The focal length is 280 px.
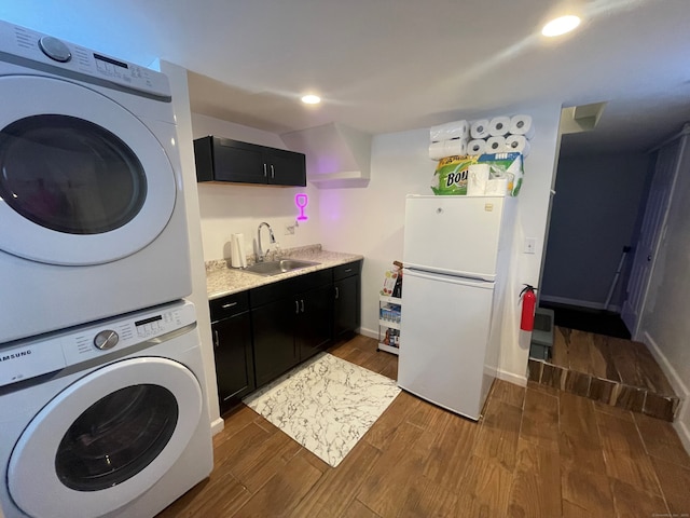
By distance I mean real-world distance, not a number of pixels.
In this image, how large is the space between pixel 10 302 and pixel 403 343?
6.74ft

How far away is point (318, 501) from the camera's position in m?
1.41

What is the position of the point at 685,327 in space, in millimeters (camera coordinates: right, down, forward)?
(2432, 489, 1988)

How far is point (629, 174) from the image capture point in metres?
3.50

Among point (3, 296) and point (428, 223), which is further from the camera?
point (428, 223)

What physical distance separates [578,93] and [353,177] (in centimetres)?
173

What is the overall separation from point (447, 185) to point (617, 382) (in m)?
1.91

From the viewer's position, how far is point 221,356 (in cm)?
183

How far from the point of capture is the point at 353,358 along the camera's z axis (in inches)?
106

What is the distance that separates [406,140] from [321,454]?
2.57 meters

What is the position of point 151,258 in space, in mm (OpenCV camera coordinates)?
(-739, -2, 1062)

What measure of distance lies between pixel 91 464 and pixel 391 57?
2.11 m

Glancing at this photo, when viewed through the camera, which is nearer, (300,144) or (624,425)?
(624,425)

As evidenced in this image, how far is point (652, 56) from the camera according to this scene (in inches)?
49.8

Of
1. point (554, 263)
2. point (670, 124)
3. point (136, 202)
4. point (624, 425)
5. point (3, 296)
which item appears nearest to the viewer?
point (3, 296)

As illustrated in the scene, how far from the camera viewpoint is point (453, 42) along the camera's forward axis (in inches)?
46.6

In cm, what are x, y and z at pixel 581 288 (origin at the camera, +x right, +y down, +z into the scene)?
(336, 42, 395)

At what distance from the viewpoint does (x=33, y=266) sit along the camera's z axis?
32.4 inches

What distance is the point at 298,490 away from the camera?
1.46m

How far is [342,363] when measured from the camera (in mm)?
2611

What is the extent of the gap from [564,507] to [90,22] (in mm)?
3020

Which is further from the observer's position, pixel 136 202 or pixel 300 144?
pixel 300 144

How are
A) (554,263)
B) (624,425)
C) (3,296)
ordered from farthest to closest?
1. (554,263)
2. (624,425)
3. (3,296)
